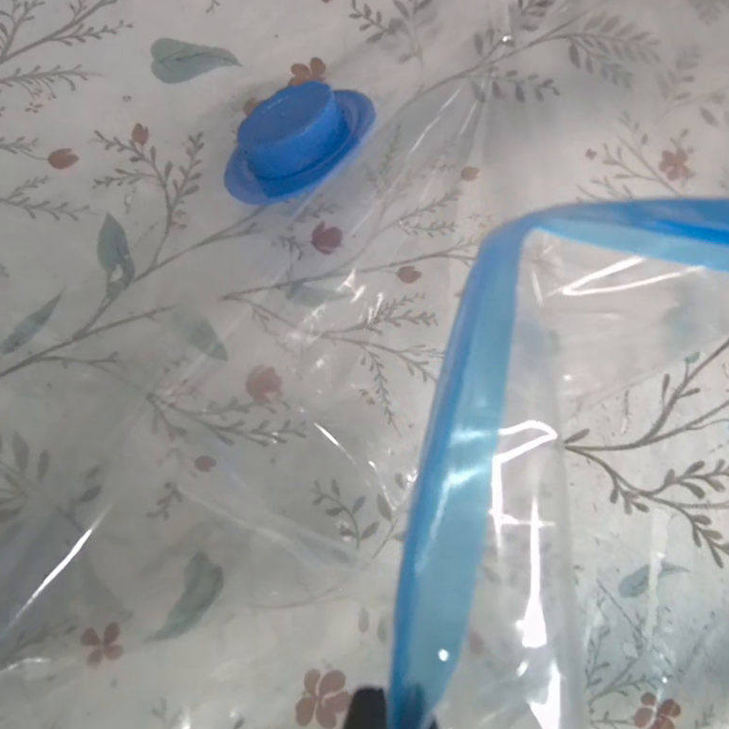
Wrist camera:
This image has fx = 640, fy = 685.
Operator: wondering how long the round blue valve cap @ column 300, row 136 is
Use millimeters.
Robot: 60 mm
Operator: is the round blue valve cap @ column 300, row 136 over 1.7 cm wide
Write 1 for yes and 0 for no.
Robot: 1
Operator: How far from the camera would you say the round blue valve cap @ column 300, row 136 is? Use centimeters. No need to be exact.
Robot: 22 cm
